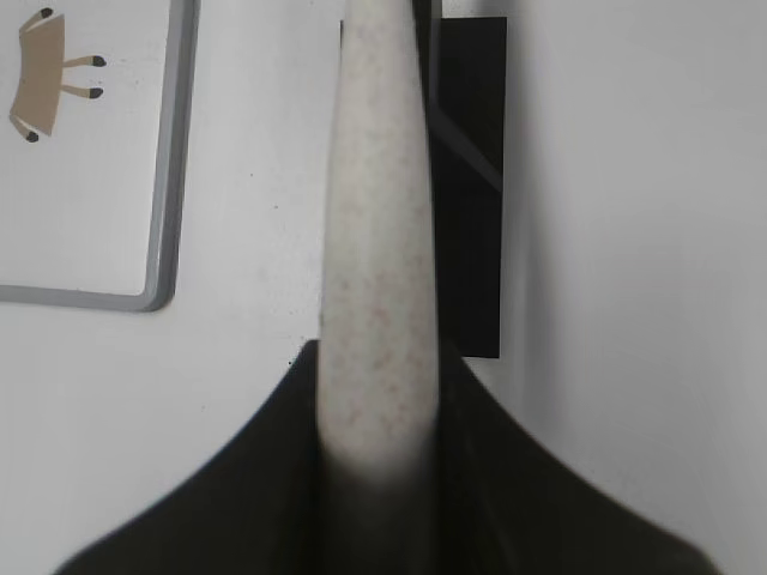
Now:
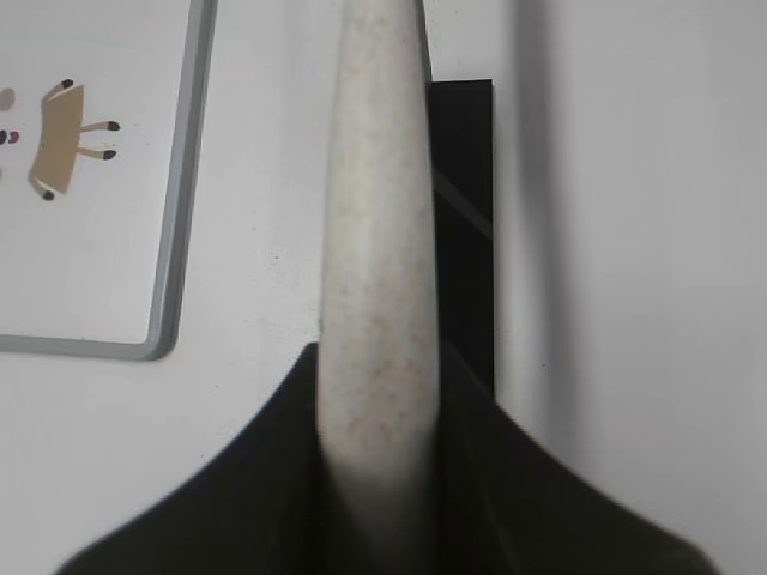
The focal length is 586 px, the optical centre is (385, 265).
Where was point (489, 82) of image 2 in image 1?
[504, 19]
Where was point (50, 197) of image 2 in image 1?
[35, 138]
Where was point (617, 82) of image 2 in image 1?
[643, 22]
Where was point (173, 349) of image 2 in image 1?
[171, 300]
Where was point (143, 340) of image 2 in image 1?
[140, 292]
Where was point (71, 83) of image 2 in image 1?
[50, 12]
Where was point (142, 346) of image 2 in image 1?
[139, 298]
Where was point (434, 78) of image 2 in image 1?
[444, 15]
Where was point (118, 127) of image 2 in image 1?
[103, 63]
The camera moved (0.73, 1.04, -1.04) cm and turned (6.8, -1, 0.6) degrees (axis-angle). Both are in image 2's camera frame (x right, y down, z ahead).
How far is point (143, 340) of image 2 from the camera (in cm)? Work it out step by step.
Same point in image 1: (140, 292)
Lens distortion: small
Corrected for the turn = (140, 292) rotated by (-6.8, 1, -0.6) degrees = (150, 365)
Disparity in y = 365 - 340 = 25 px
Pixels from centre = 365 - 265 = 100 px
Depth = (focal length · move down - pixels from centre · move ahead) / disparity = (586 · 1.04 - 100 · (-1.04)) / 25 = (609.44 - (-104)) / 25 = 713.44 / 25 = 28.5 cm
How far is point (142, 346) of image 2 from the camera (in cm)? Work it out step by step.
Same point in image 1: (139, 298)
Lens distortion: small
Corrected for the turn = (139, 298) rotated by (-6.8, 1, -0.6) degrees = (148, 371)
Disparity in y = 371 - 346 = 25 px
Pixels from centre = 371 - 265 = 106 px
Depth = (focal length · move down - pixels from centre · move ahead) / disparity = (586 · 1.04 - 106 · (-1.04)) / 25 = (609.44 - (-110.24)) / 25 = 719.68 / 25 = 28.8 cm
